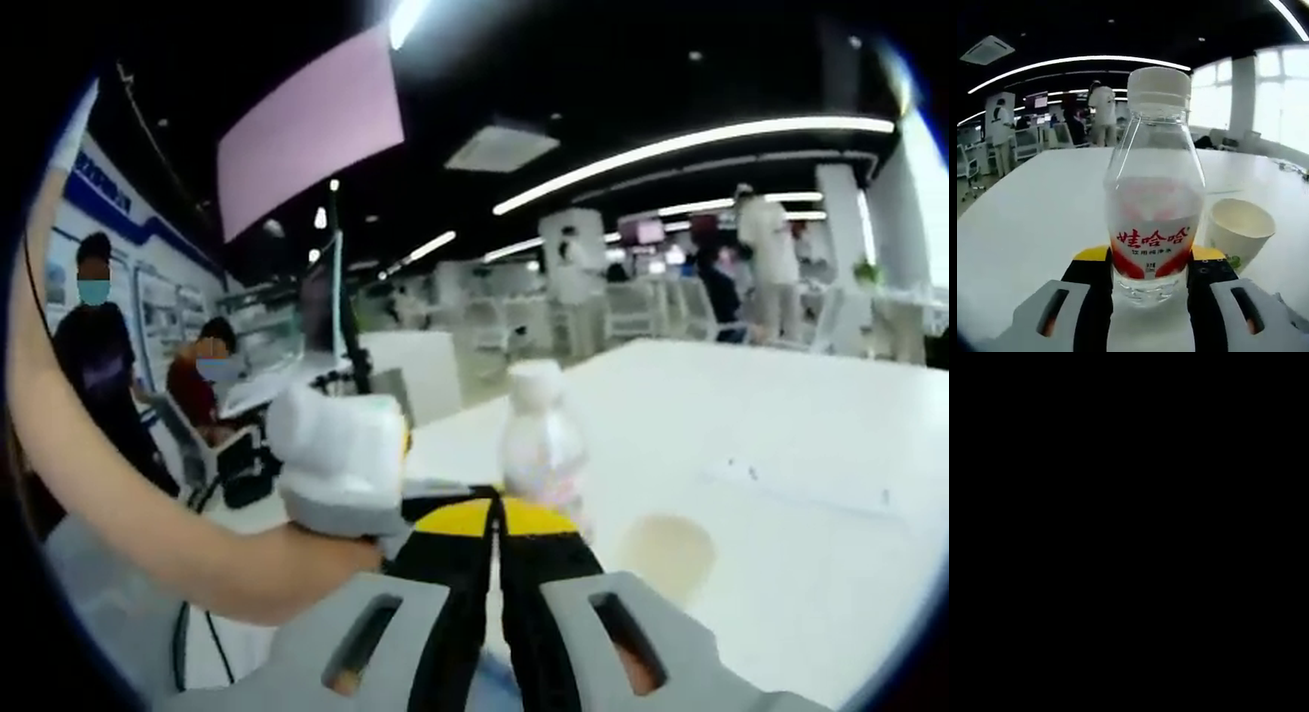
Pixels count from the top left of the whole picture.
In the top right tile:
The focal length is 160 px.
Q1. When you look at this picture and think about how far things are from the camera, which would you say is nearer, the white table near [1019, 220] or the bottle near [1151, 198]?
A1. the bottle

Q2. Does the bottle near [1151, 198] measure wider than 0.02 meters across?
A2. yep

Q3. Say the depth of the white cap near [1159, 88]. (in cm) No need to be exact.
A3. 6 centimeters

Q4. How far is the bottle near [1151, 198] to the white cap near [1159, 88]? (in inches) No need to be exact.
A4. 2 inches

